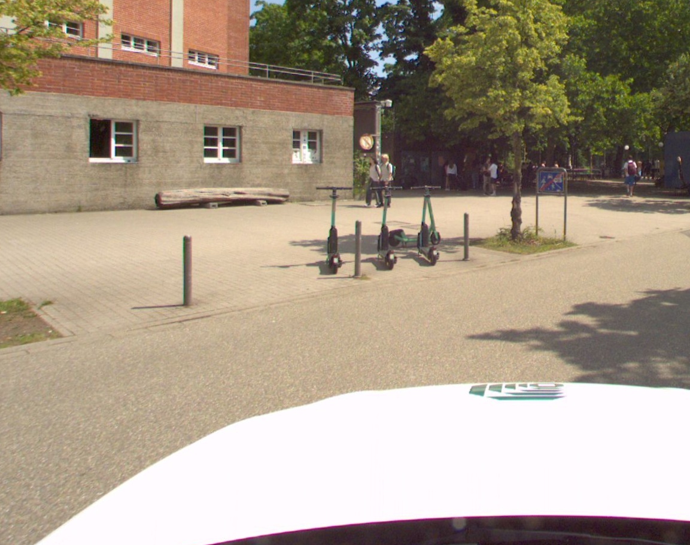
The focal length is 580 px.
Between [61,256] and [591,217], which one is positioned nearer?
[61,256]

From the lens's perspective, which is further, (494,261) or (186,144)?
(186,144)

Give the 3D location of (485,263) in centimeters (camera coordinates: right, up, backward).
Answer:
(234, 11, -961)

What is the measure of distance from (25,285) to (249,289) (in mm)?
2858

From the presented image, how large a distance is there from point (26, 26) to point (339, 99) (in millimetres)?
15501

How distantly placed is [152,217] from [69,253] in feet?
18.8

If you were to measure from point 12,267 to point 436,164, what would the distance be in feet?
87.0

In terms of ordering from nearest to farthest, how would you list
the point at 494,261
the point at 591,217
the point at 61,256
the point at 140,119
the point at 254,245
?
1. the point at 494,261
2. the point at 61,256
3. the point at 254,245
4. the point at 591,217
5. the point at 140,119

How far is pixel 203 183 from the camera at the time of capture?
19.5m

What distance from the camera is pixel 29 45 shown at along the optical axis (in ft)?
21.8

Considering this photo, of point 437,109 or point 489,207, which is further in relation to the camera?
point 437,109

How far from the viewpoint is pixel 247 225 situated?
15019mm

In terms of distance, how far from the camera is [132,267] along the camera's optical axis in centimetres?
991

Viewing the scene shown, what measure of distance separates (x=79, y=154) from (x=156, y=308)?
11738 millimetres

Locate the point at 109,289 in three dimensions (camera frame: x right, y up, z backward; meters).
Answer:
(-2.77, -0.13, -8.55)

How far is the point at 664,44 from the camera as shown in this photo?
25.8 m

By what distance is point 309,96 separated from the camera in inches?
822

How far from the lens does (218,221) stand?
52.7 ft

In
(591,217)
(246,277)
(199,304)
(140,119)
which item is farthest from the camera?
(140,119)

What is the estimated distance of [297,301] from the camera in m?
7.59

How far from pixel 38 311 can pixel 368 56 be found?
33554 millimetres

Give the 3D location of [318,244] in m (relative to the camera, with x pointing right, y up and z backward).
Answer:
(-0.41, 0.55, -11.93)

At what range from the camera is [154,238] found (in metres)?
13.2
